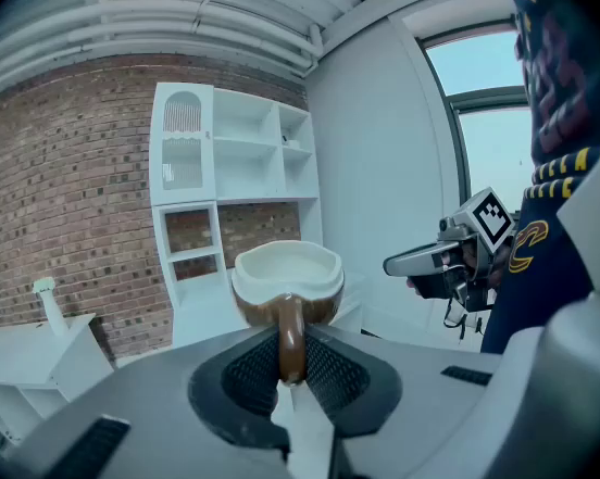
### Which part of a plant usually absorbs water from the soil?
The roots

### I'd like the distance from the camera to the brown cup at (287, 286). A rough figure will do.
0.1 metres

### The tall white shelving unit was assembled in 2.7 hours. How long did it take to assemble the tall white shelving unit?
2.7 hours

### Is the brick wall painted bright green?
No, the brick wall is reddish-brown.

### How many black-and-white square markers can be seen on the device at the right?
There is one marker.

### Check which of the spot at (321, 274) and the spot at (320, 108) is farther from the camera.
the spot at (320, 108)

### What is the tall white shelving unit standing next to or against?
A brick wall

